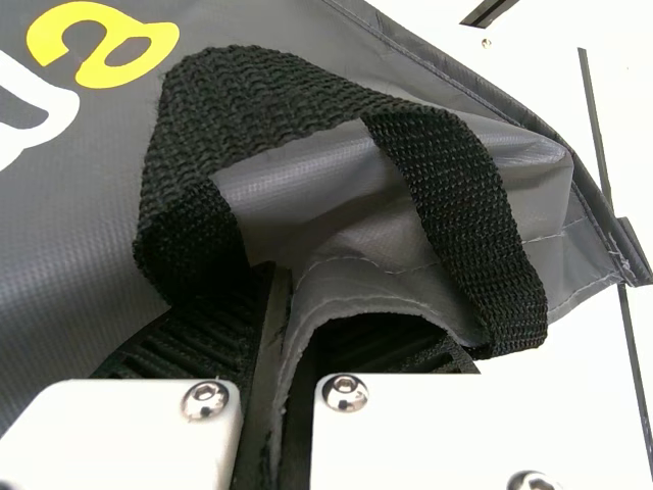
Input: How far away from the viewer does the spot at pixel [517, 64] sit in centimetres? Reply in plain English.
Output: The spot at pixel [517, 64] sits about 46.4 cm away.
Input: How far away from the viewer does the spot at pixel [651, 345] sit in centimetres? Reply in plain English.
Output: The spot at pixel [651, 345] sits about 49.4 cm away.
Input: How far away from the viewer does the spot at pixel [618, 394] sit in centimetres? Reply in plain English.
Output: The spot at pixel [618, 394] sits about 46.5 cm away.
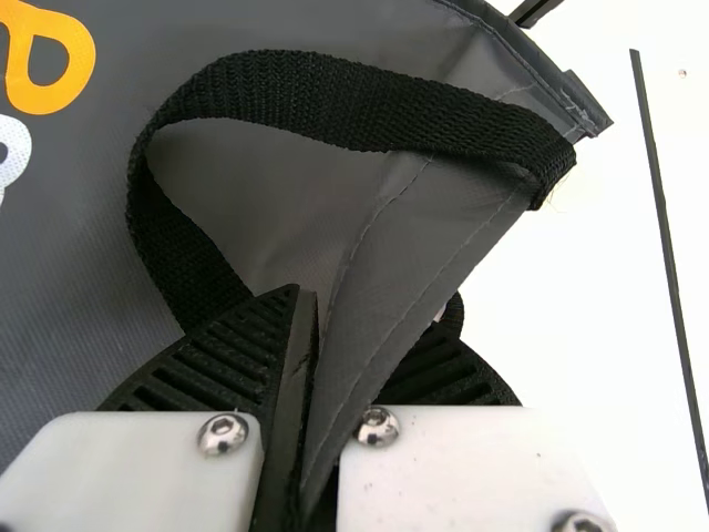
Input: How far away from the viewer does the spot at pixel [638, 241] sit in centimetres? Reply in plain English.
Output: The spot at pixel [638, 241] sits about 47.4 cm away.
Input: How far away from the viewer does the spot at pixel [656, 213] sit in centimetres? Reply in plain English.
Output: The spot at pixel [656, 213] sits about 49.1 cm away.
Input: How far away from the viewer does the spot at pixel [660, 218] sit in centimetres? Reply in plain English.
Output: The spot at pixel [660, 218] sits about 49.3 cm away.
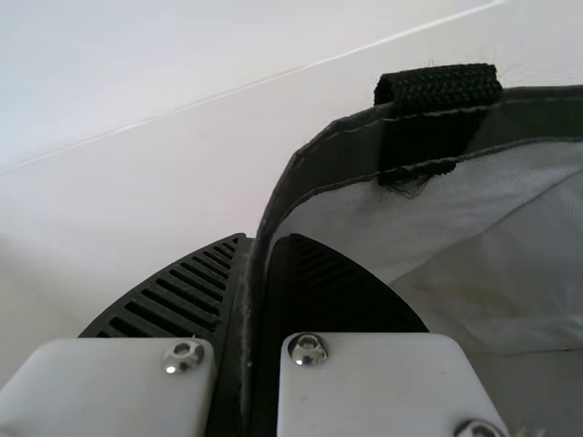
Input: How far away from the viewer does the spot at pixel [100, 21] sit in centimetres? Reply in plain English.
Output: The spot at pixel [100, 21] sits about 37.9 cm away.
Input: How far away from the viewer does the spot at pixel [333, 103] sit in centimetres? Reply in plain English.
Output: The spot at pixel [333, 103] sits about 40.4 cm away.
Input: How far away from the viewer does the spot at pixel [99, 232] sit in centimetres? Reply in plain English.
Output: The spot at pixel [99, 232] sits about 53.4 cm away.
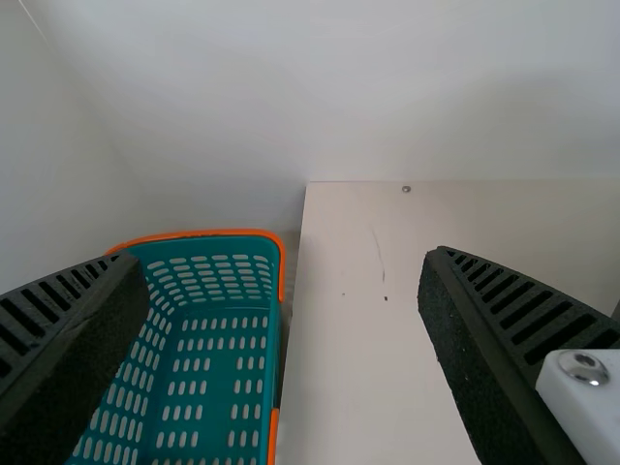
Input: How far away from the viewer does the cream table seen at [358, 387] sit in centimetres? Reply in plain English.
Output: The cream table seen at [358, 387] sits about 44.0 cm away.
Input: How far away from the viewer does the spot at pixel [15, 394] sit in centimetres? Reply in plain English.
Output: The spot at pixel [15, 394] sits about 6.5 cm away.
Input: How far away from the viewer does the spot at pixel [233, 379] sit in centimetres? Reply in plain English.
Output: The spot at pixel [233, 379] sits about 62.5 cm away.
